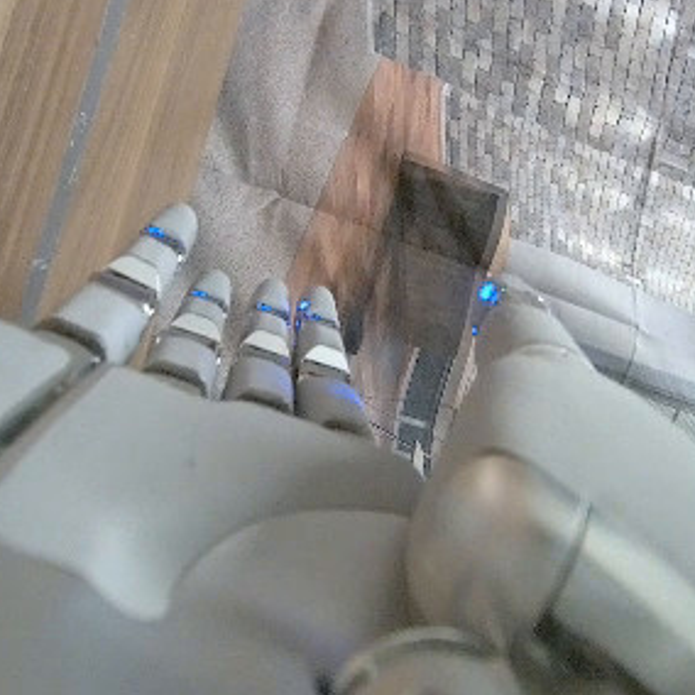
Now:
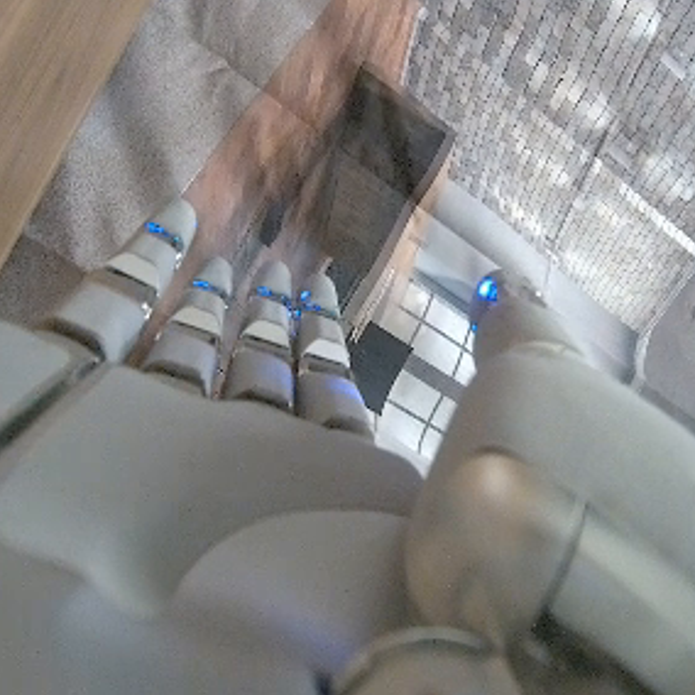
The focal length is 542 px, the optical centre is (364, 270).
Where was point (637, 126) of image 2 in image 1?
[683, 126]
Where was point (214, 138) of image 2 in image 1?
[282, 268]
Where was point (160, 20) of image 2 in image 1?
[211, 175]
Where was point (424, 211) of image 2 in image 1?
[496, 276]
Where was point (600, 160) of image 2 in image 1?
[656, 171]
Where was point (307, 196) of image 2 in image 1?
[381, 295]
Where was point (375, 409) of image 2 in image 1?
hidden
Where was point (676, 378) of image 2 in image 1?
out of view
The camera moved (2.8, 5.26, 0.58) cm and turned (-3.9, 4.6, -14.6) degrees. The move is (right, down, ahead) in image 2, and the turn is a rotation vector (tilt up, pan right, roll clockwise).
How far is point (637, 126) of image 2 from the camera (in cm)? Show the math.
Match in image 1: (683, 126)
Lens distortion: small, but non-square pixels can throw off triangulation
Depth ≈ 64.5 cm
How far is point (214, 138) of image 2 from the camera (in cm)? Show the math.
Match in image 1: (282, 268)
Lens distortion: small, but non-square pixels can throw off triangulation
Depth ≈ 51.2 cm
